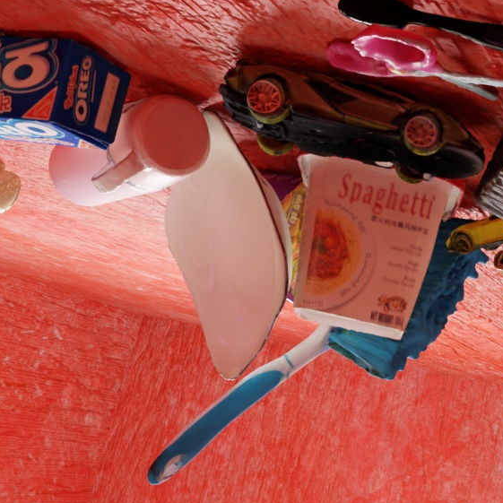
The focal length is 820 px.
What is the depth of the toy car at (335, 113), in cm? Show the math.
Opposite edges: (222, 103), (481, 145)
Real size parallel to the image plane ≈ 15.2 cm
Size in pixels = √((481 − 222)² + (145 − 103)²) = 262 px
Distance from the camera = focal length × real size / size in pixels = 820 × 15.2 / 262 = 47.6 cm
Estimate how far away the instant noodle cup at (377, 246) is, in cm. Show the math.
Opposite edges: (381, 167), (344, 328)
Real size parallel to the image plane ≈ 11.7 cm
Size in pixels = √((381 − 344)² + (328 − 167)²) = 165 px
Distance from the camera = focal length × real size / size in pixels = 820 × 11.7 / 165 = 58.1 cm
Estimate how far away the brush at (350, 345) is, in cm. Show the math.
Opposite edges: (151, 468), (468, 221)
Real size parallel to the image plane ≈ 31.0 cm
Size in pixels = √((468 − 151)² + (468 − 221)²) = 402 px
Distance from the camera = focal length × real size / size in pixels = 820 × 31.0 / 402 = 63.2 cm
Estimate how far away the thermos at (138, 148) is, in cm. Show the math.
Opposite edges: (62, 195), (203, 115)
Real size parallel to the image plane ≈ 12.1 cm
Size in pixels = √((203 − 62)² + (195 − 115)²) = 162 px
Distance from the camera = focal length × real size / size in pixels = 820 × 12.1 / 162 = 61.2 cm
